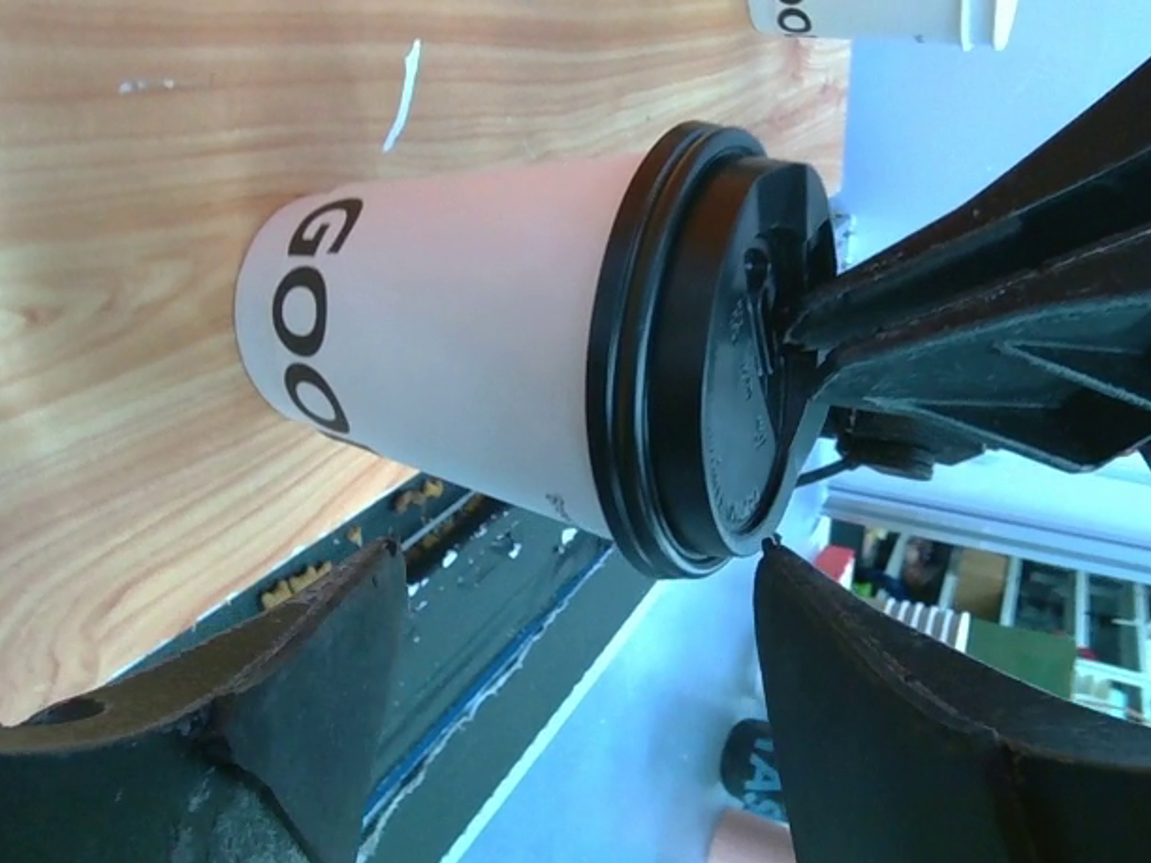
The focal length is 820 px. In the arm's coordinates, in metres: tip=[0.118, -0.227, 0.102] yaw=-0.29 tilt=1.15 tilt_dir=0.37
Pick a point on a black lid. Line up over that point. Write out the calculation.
Black lid: pixel (702, 384)
Spot straight below the gripper: (579, 554)
Offset right in the picture ≈ 0.001 m
Offset up in the picture ≈ 0.034 m
Picture right, in the arm's axes = (cos(yaw), sin(yaw)) = (cos(-0.29), sin(-0.29)) = (0.958, -0.286)
Picture up, in the arm's axes = (-sin(yaw), cos(yaw)) = (0.286, 0.958)
Move = offset right * picture right + offset up * picture up = 0.001 * (0.958, -0.286) + 0.034 * (0.286, 0.958) = (0.011, 0.032) m
Goal = tip + move = (0.118, -0.227) + (0.011, 0.032) = (0.129, -0.195) m
Length of the move = sqrt(0.011^2 + 0.032^2) = 0.034 m
Lined up already (within 0.02 m)? 0.034 >= 0.02, so no
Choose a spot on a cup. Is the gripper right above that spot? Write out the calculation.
Cup: pixel (508, 320)
Spot straight below the gripper: (579, 554)
Offset right in the picture ≈ 0.001 m
Offset up in the picture ≈ 0.041 m
Picture right, in the arm's axes = (cos(yaw), sin(yaw)) = (cos(-0.29), sin(-0.29)) = (0.958, -0.286)
Picture up, in the arm's axes = (-sin(yaw), cos(yaw)) = (0.286, 0.958)
Move = offset right * picture right + offset up * picture up = 0.001 * (0.958, -0.286) + 0.041 * (0.286, 0.958) = (0.013, 0.039) m
Goal = tip + move = (0.118, -0.227) + (0.013, 0.039) = (0.131, -0.188) m
Length of the move = sqrt(0.013^2 + 0.039^2) = 0.041 m
Lined up (within 0.02 m)? 0.041 >= 0.02, so no
